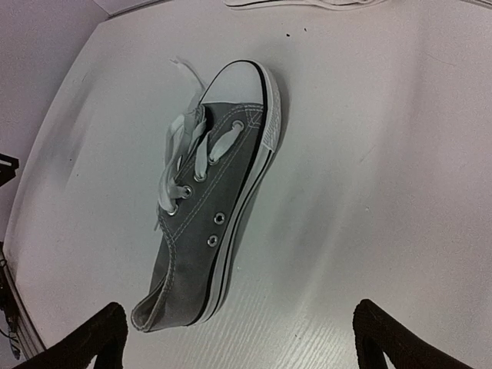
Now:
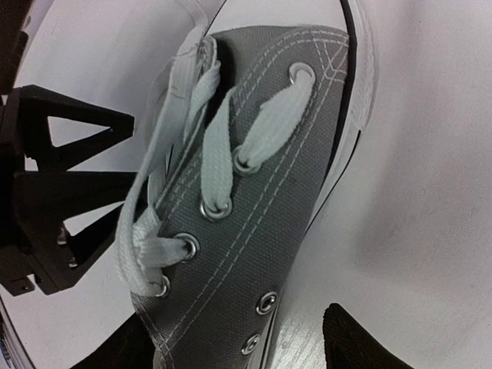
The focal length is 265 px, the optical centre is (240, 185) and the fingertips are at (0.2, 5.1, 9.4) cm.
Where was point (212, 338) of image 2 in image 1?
[193, 235]
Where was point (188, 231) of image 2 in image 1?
[188, 185]
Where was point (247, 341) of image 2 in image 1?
[209, 237]
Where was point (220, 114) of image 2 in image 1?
[204, 141]
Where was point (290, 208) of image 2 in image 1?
[230, 178]
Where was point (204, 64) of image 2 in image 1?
[199, 119]
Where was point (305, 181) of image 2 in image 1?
[237, 167]
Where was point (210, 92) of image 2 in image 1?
[200, 132]
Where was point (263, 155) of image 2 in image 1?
[218, 156]
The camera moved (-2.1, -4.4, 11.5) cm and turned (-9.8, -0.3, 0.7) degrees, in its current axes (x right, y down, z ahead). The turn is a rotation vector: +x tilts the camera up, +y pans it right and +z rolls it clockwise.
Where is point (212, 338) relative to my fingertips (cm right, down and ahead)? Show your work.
In image 1: (193, 235)
Lens distortion: too large to triangulate
Estimated depth ≈ 7.9 cm
Right of the camera ≈ -1.0 cm
Down from the camera ≈ 5.2 cm
Offset = (right, down, depth) − fingertips = (-1.0, 5.2, 7.9) − (0.2, 5.1, 9.4) = (-1.2, 0.1, -1.5) cm
If I closed now, would that point be between the fingertips? yes
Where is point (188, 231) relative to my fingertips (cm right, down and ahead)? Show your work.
In image 1: (188, 185)
Lens distortion: small
With the camera's turn undone = (188, 185) rotated by (9.8, 0.3, -0.7) degrees = (188, 140)
Disparity in y = 140 − 231 = -91 px
Pixels from centre = 140 − 185 = -45 px
Depth = (focal length × move down − pixels from centre × move ahead) / disparity = (265 × (-4.4) − (-45) × 11.5) / (-91) = (-1166 − (-517.5)) / (-91) = -648.5 / (-91) = 7.1 cm
Right of the camera = (x − centre x) × depth / focal length = (188 − 240) × 7.1 / 265 = -1.4 cm
Down from the camera = (y − centre y) × depth / focal length = (231 − 185) × 7.1 / 265 = 1.2 cm
Offset = (right, down, depth) − fingertips = (-1.4, 1.2, 7.1) − (0.2, 5.1, 9.4) = (-1.6, -3.9, -2.3) cm
If I closed now, would that point be between the fingertips? no
